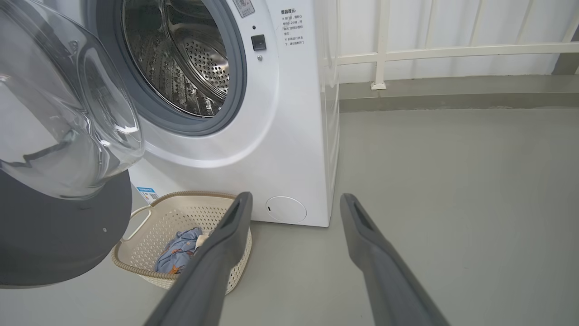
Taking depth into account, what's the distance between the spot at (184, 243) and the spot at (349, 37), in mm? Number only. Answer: 1045
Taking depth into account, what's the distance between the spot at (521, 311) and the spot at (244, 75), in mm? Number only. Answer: 643
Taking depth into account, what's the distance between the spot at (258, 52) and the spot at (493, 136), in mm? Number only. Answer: 911
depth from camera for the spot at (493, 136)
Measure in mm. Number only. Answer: 793
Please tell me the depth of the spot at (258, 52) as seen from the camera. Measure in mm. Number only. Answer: 355
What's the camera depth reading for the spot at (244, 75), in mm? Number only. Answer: 387
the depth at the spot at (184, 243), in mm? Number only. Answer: 533
